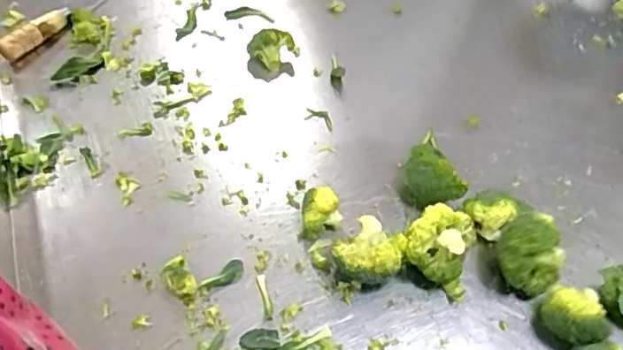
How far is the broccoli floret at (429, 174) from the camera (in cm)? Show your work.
Opposite edges: (424, 135), (463, 196)
Real size ≈ 7.2 cm
Size in pixels = √((463 - 424)² + (196 - 135)²) = 72 px
Focal length ≈ 600 px
Depth = focal length · real size / size in pixels = 600 · 7.2 / 72 = 60.0 cm
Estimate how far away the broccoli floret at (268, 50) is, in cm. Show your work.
Opposite edges: (289, 32), (261, 64)
Real size ≈ 5.0 cm
Size in pixels = √((289 - 261)² + (64 - 32)²) = 43 px
Depth = focal length · real size / size in pixels = 600 · 5.0 / 43 = 69.8 cm
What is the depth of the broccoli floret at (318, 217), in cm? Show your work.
Opposite edges: (316, 186), (316, 239)
Real size ≈ 5.1 cm
Size in pixels = 239 - 186 = 53 px
Depth = focal length · real size / size in pixels = 600 · 5.1 / 53 = 57.7 cm
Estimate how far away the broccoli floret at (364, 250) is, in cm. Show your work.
Opposite edges: (331, 251), (402, 251)
Real size ≈ 6.5 cm
Size in pixels = 402 - 331 = 71 px
Depth = focal length · real size / size in pixels = 600 · 6.5 / 71 = 54.9 cm
